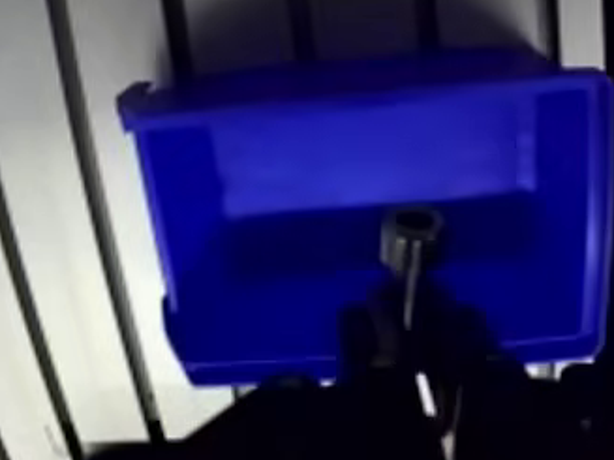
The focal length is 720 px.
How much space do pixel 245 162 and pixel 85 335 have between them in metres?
0.122

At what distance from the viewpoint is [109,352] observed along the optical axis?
0.343m

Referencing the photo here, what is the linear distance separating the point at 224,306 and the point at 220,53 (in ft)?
0.335

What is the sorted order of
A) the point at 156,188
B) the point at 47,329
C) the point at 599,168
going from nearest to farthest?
the point at 599,168
the point at 156,188
the point at 47,329

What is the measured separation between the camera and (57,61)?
0.288 meters

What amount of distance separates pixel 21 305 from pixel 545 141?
0.255 meters

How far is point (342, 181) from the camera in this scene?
30.0cm

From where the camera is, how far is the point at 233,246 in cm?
30.5

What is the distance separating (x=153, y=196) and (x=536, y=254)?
0.507 feet

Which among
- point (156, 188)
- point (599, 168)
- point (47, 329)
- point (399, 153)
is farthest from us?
point (47, 329)

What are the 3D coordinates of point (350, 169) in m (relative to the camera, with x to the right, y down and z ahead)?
(0.018, -0.025, 0.299)

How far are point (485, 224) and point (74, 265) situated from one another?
0.614 ft

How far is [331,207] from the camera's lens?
0.304 meters

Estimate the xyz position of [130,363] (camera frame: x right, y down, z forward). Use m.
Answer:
(-0.087, 0.066, 0.347)

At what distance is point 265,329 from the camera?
0.892 feet

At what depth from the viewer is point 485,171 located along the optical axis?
0.296 metres

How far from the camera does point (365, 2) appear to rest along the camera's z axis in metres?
0.275

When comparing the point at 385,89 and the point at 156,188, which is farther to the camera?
the point at 156,188

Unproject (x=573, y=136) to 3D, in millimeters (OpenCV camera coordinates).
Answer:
(93, -33, 238)

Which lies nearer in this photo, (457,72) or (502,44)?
(457,72)

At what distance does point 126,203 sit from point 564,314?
18.9 cm

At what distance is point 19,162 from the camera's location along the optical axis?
306 mm

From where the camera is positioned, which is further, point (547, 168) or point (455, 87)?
point (547, 168)
